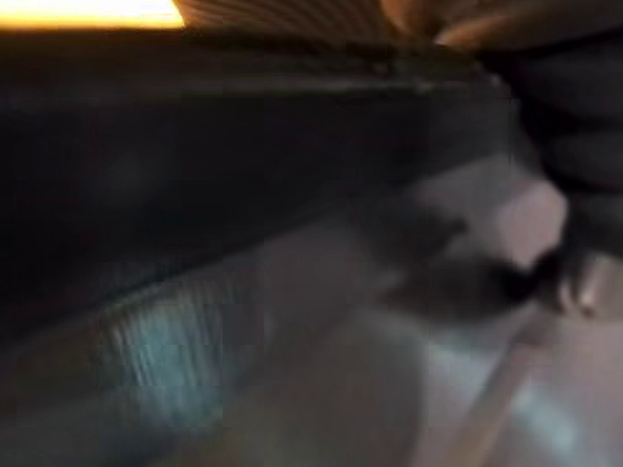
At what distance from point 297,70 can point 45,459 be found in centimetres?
10.6

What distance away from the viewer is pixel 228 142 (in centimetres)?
6.2

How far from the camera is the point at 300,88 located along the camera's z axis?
67 millimetres

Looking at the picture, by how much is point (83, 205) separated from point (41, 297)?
2.4 centimetres

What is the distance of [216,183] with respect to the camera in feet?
0.219

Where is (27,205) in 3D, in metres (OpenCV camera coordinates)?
(-0.061, -0.006, 0.093)

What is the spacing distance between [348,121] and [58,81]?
4.6 centimetres

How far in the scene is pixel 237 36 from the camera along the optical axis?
6.4 cm

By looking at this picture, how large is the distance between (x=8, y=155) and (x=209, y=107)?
26 mm

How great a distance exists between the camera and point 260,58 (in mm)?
63

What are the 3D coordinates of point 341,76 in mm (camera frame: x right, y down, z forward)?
(6, -29, 73)

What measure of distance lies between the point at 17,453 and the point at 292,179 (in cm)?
9.0

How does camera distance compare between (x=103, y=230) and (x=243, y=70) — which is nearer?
(x=243, y=70)

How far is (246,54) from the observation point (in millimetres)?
62

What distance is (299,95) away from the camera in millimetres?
67

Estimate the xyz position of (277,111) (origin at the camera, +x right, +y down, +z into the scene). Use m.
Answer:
(-0.005, -0.020, 0.065)

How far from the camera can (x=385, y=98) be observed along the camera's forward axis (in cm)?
8.5

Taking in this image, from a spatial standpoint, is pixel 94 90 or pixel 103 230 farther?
pixel 103 230

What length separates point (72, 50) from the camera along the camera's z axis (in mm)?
50
